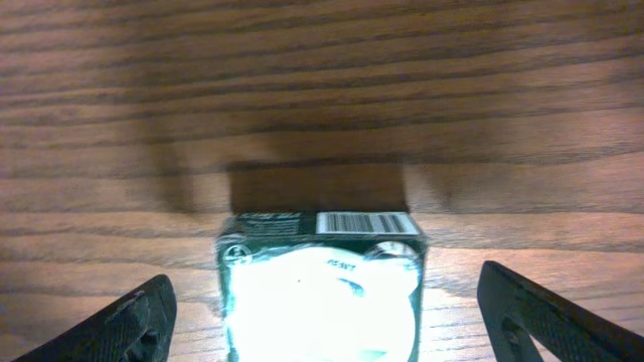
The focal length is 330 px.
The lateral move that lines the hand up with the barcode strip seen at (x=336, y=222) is 6 millimetres to the right.
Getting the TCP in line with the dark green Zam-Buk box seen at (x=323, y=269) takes 1 millimetre to the right and 11 millimetres up.
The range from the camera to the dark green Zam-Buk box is 90 millimetres.
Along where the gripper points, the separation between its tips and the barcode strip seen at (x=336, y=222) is 16 millimetres.
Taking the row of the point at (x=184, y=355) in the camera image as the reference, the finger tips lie above it.
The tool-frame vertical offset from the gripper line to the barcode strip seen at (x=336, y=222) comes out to 16 millimetres up.
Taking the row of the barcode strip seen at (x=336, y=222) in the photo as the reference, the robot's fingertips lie below it.
